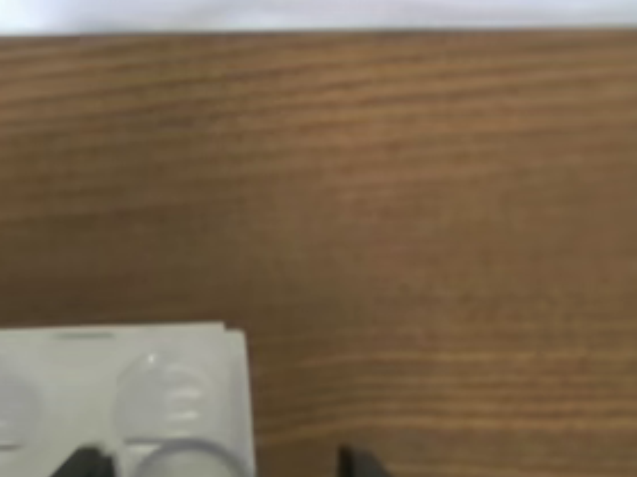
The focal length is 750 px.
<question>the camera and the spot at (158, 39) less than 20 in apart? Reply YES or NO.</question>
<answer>YES</answer>
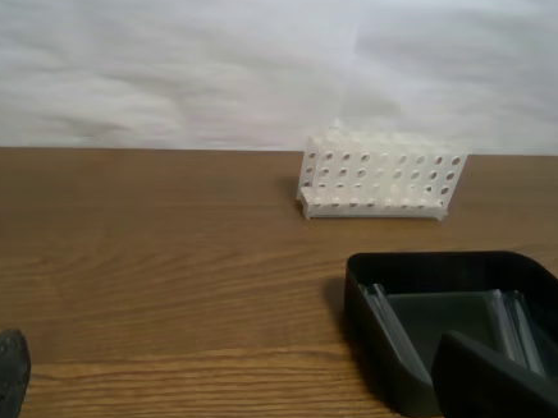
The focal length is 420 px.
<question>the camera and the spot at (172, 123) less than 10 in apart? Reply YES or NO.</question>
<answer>NO</answer>
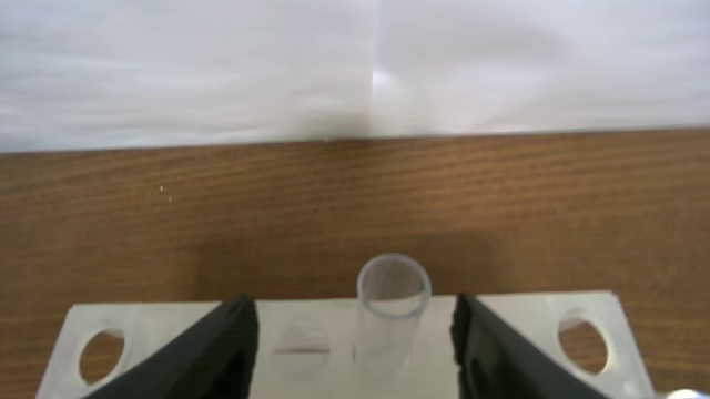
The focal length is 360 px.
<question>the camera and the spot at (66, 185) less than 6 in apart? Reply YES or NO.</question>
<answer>NO</answer>
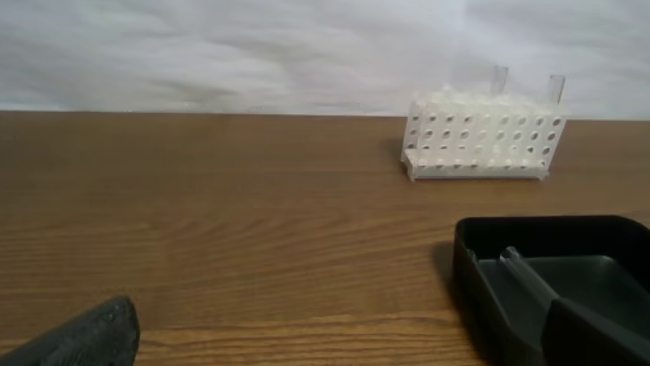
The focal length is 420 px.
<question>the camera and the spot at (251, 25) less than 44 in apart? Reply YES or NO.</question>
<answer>YES</answer>
